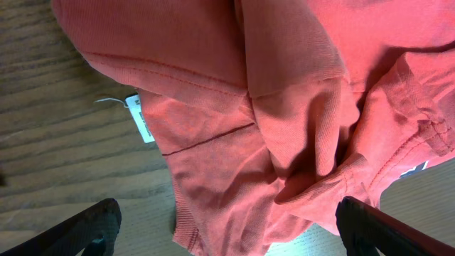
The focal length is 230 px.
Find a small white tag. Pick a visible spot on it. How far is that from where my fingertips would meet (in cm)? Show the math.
Where the fingertips would meet: pixel (227, 209), depth ≈ 9.5 cm
Small white tag: pixel (133, 102), depth ≈ 14.6 cm
Ahead = object depth − fingertip depth = 14.6 − 9.5 = 5.1 cm
Right of the fingertips ≈ -6.0 cm
Down from the fingertips ≈ -5.0 cm
Distance = √(ahead² + right² + down²) = √(5.1² + (-6.0)² + (-5.0)²) = 9.3 cm
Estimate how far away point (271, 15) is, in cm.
10.4
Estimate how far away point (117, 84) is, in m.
0.142
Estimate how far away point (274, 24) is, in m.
0.104
